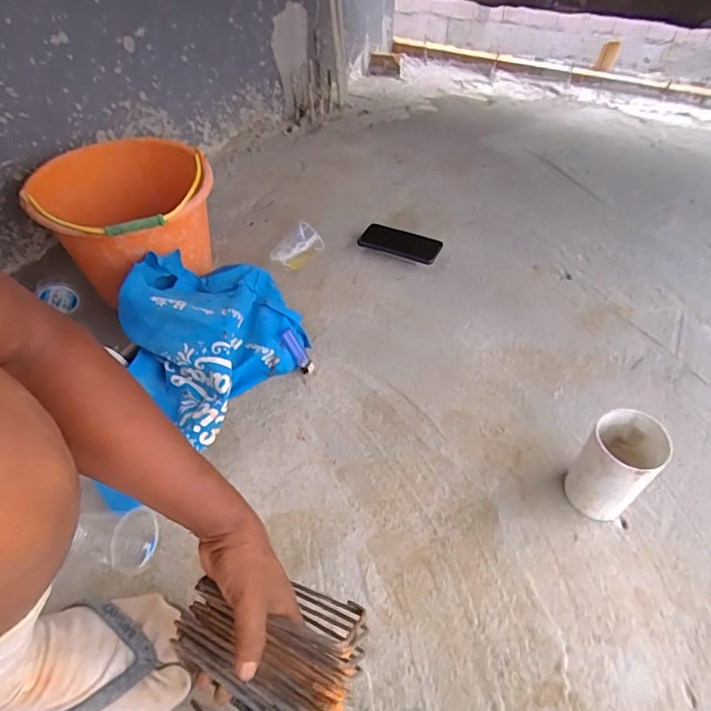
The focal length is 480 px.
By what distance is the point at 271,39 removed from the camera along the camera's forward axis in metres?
1.473

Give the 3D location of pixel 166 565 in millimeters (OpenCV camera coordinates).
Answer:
(-240, 266, 602)

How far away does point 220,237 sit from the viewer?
44.58 inches

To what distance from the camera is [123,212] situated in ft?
2.997

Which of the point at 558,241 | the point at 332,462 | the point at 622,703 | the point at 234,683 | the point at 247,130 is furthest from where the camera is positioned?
the point at 247,130

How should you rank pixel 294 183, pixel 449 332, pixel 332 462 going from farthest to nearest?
pixel 294 183
pixel 449 332
pixel 332 462

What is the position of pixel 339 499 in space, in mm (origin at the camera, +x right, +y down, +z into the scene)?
(-22, 199, 656)

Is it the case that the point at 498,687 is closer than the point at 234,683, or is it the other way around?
the point at 234,683

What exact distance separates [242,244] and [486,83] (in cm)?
140.3

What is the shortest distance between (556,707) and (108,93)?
133.2cm

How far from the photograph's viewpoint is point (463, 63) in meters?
2.076

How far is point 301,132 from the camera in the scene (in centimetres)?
160.7

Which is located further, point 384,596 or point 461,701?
point 384,596

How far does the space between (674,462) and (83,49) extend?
1.307 m

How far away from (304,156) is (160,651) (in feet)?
4.472

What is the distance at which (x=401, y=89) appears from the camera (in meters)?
1.900

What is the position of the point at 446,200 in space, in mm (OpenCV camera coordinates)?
(233, -396, 1216)

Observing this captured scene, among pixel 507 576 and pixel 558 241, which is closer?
pixel 507 576

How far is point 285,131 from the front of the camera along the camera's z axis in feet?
5.240

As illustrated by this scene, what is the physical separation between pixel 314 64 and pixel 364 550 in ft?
5.505

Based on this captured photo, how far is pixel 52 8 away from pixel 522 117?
4.463 feet

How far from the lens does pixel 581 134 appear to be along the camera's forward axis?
4.799 ft

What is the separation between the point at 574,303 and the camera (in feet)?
3.065
